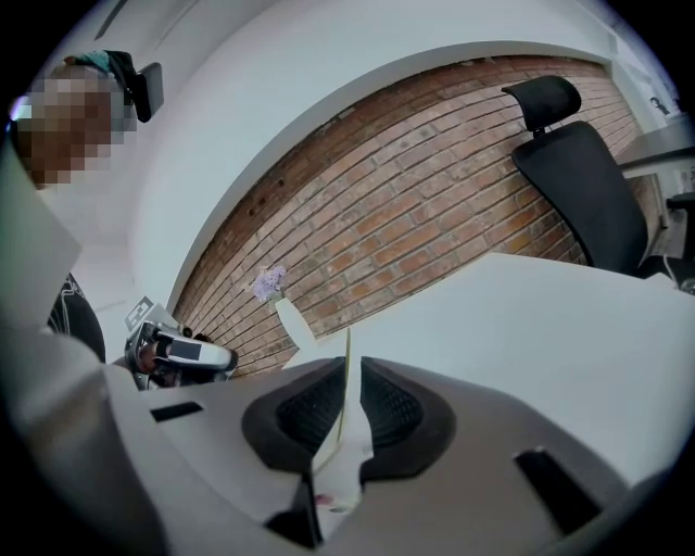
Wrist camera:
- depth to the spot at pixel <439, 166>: 17 inches
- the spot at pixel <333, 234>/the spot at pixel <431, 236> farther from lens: the spot at pixel <333, 234>
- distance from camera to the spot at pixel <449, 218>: 18 inches
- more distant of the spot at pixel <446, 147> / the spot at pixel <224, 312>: the spot at pixel <224, 312>
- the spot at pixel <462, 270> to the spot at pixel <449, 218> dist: 7 inches
